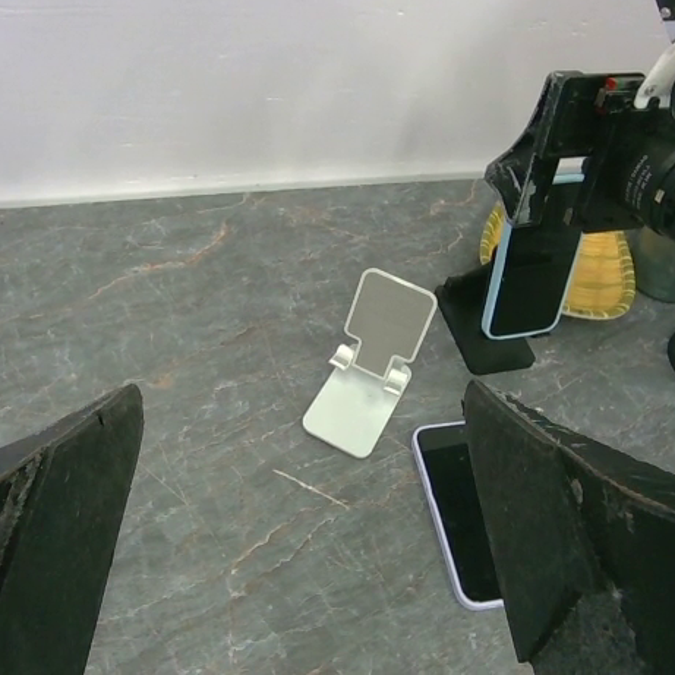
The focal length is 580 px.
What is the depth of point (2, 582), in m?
0.081
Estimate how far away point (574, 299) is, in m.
0.620
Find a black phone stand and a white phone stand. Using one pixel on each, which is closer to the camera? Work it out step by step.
Black phone stand: pixel (463, 295), depth ≈ 60.7 cm
White phone stand: pixel (349, 415), depth ≈ 50.9 cm
Depths: 50.9 < 60.7
Closer to the camera: white phone stand
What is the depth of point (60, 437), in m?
0.105
